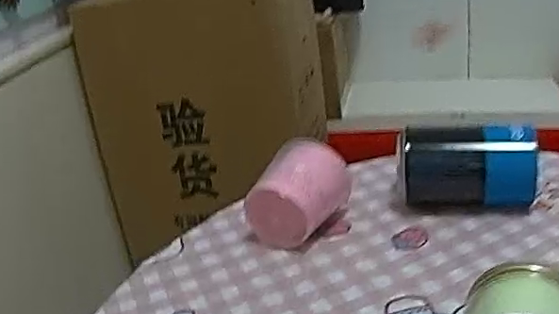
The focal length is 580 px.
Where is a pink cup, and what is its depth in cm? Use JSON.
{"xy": [305, 183], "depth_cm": 44.1}
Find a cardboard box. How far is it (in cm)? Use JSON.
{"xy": [201, 68], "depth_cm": 109.4}
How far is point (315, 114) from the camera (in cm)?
128.9
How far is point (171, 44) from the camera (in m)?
1.076
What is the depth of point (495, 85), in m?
1.635
